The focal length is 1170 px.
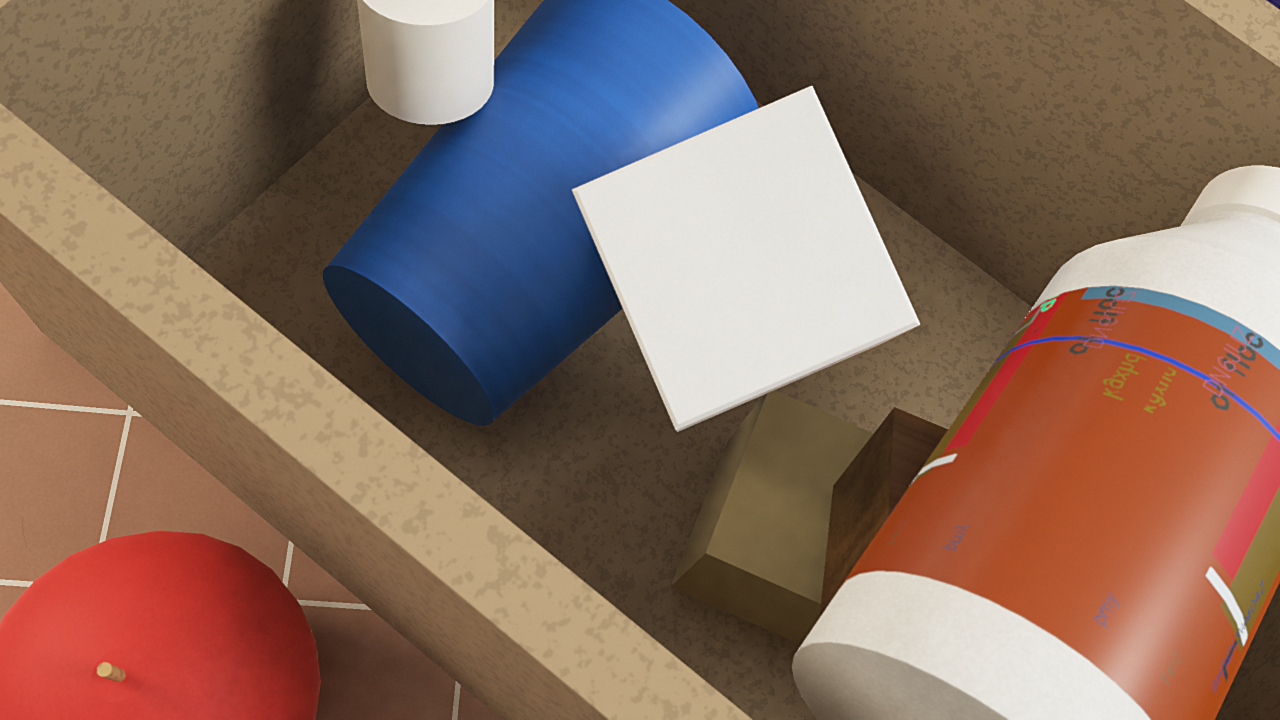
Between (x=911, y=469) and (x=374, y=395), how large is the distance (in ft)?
0.466

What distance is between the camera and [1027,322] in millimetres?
230

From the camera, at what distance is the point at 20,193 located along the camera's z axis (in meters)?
0.188

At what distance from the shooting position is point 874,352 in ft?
1.094

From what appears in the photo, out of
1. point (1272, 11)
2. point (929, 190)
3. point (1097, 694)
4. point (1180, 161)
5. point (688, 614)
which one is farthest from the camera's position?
point (929, 190)

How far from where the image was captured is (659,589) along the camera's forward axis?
0.300 metres

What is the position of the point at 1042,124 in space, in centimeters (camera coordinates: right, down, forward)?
(10.0, -5.9, 29.2)

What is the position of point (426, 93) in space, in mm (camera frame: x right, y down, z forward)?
(-47, -58, 257)

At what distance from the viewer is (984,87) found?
29.5cm

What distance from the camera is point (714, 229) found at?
0.215m

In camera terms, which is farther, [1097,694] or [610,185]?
[610,185]

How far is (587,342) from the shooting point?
32.1 centimetres

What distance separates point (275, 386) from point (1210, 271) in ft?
0.537

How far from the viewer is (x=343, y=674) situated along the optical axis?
28.4 cm

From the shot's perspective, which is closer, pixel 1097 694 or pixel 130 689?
pixel 1097 694

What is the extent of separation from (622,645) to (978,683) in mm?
52

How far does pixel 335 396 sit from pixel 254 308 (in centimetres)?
13.8
